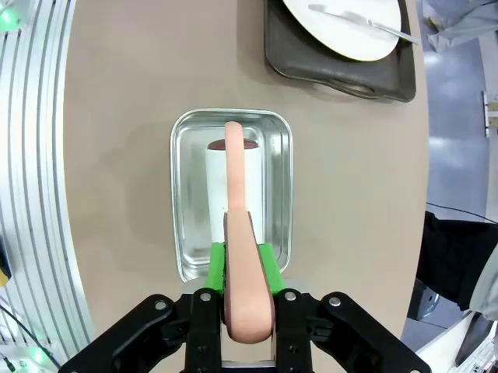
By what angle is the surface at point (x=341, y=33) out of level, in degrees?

8 deg

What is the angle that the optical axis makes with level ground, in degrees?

68 deg

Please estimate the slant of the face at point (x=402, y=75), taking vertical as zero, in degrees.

46 deg

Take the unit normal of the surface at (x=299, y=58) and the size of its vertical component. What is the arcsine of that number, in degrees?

87 deg

